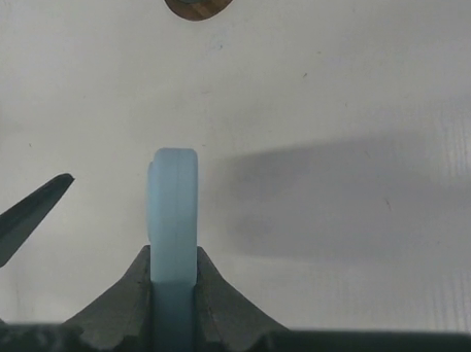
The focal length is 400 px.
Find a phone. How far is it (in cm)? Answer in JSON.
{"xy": [173, 210], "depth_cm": 10.3}
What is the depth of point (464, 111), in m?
0.214
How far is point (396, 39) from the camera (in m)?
0.233
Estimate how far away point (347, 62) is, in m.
0.252
